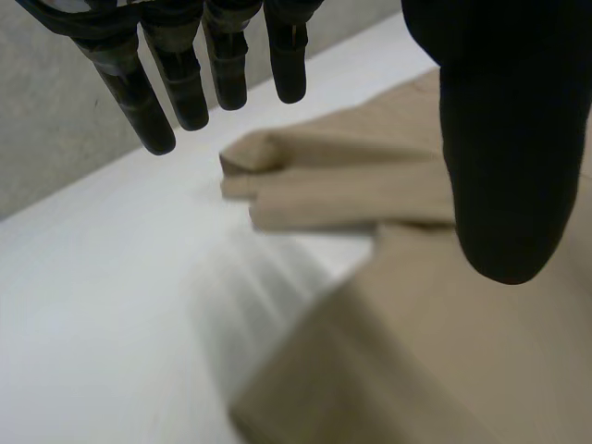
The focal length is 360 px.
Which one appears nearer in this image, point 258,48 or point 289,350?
point 289,350

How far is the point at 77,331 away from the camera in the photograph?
0.980 feet

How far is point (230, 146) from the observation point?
421 millimetres

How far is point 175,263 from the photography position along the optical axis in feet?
1.075

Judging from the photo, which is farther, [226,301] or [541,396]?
[226,301]

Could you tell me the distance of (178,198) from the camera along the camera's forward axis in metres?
0.430

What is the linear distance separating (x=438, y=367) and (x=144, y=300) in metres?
0.232

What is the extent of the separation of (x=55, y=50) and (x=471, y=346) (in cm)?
68.8

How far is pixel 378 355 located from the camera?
0.195 metres

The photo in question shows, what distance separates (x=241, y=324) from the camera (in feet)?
0.813

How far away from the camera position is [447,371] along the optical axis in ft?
0.593

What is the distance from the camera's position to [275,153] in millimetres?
391

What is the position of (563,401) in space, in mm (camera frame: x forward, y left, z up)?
(161, -119, -79)

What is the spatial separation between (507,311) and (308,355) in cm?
11.3

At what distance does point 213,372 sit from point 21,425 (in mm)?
142

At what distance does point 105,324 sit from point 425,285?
0.818ft

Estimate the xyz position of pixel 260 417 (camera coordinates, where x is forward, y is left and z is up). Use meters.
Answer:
(0.194, 0.020, -0.104)

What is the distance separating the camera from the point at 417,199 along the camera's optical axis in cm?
28.4

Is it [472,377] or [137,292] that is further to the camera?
[137,292]

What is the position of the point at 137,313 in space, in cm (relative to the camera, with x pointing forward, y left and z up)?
(29.2, 12.9, -7.1)

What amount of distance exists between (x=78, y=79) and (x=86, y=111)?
5.2cm

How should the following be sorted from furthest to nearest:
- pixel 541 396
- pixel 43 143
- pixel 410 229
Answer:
pixel 43 143
pixel 410 229
pixel 541 396

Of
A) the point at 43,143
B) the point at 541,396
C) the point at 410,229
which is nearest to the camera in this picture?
the point at 541,396
